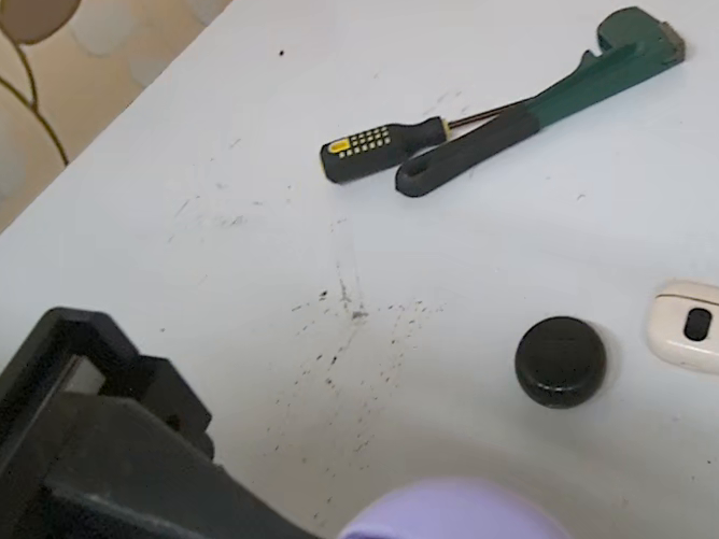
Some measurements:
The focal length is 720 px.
Let me know the depth of the round black case @ x=562, y=362. No need to be exact. Write numbers in words.
Thirty-seven centimetres

The cream-white case @ x=699, y=328: less than 85 centimetres from camera? Yes or no?
Yes

What's the depth to point x=68, y=243? No need to be exact. Write numbers in words.
Sixty centimetres

Please report the distance between the lens and point x=144, y=364. No need to be exact. Write numbers in words.
Eighteen centimetres

Point x=265, y=179 farther than point x=48, y=457 by? No need to be exact. Write numbers in words.
Forty-two centimetres

Relative to point x=38, y=495, how far back does point x=471, y=26 sit? No need to be exact. Write numbers in words.
Forty-six centimetres

